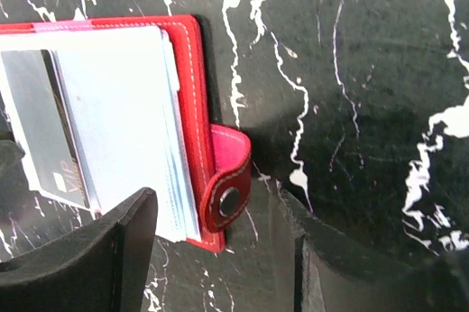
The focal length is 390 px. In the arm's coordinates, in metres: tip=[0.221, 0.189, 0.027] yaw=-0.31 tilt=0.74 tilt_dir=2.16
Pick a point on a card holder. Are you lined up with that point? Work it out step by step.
Card holder: pixel (218, 146)
Where the gripper would land if lowered straight down: (211, 196)
Error right in the image ≈ -0.006 m
Error up in the image ≈ 0.014 m
Image right, in the arm's axes = (cos(yaw), sin(yaw)) = (cos(-0.31), sin(-0.31)) = (0.952, -0.305)
Image up, in the arm's axes = (-sin(yaw), cos(yaw)) = (0.305, 0.952)
Move = error right * image right + error up * image up = -0.006 * (0.952, -0.305) + 0.014 * (0.305, 0.952) = (-0.001, 0.015) m
Goal = tip + move = (0.221, 0.189) + (-0.001, 0.015) = (0.220, 0.204) m
Distance to move = sqrt((-0.001)^2 + 0.015^2) = 0.015 m
Lined up (within 0.02 m)? 0.015 < 0.02, so yes
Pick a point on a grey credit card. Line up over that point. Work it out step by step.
Grey credit card: pixel (35, 85)
Where the gripper would land if lowered straight down: (211, 196)
Error right in the image ≈ -0.116 m
Error up in the image ≈ 0.024 m
Image right, in the arm's axes = (cos(yaw), sin(yaw)) = (cos(-0.31), sin(-0.31)) = (0.952, -0.305)
Image up, in the arm's axes = (-sin(yaw), cos(yaw)) = (0.305, 0.952)
Move = error right * image right + error up * image up = -0.116 * (0.952, -0.305) + 0.024 * (0.305, 0.952) = (-0.103, 0.058) m
Goal = tip + move = (0.221, 0.189) + (-0.103, 0.058) = (0.118, 0.247) m
Distance to move = sqrt((-0.103)^2 + 0.058^2) = 0.118 m
Lined up already (within 0.02 m)? 0.118 >= 0.02, so no
